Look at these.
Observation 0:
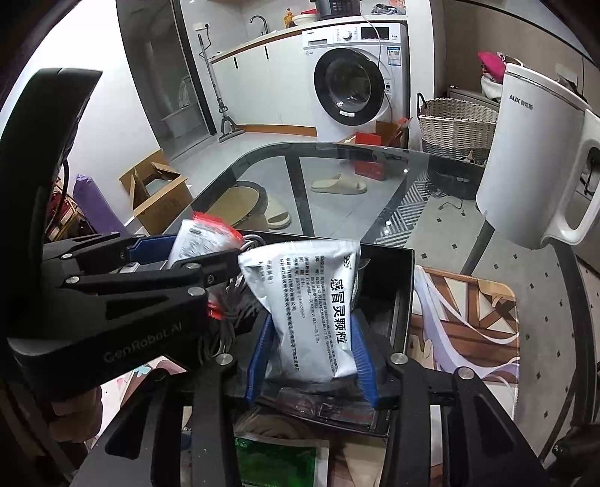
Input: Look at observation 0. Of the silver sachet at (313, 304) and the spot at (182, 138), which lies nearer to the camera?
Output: the silver sachet at (313, 304)
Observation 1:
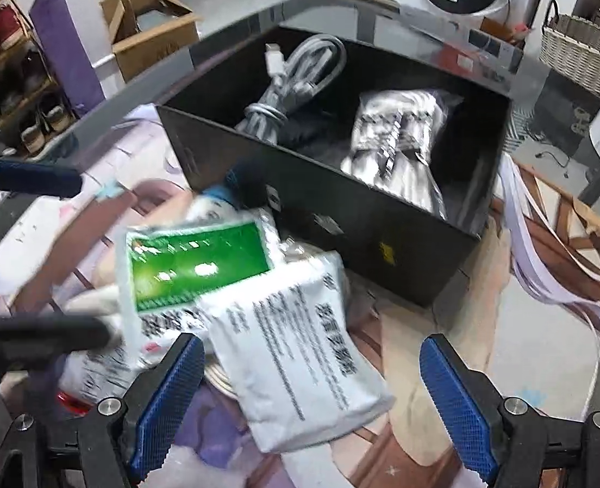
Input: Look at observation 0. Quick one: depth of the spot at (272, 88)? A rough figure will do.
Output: 55 in
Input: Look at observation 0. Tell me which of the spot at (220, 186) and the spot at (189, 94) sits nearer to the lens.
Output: the spot at (220, 186)
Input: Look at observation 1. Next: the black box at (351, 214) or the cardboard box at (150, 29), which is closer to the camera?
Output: the black box
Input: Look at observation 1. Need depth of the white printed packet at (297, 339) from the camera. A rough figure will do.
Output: 6 in
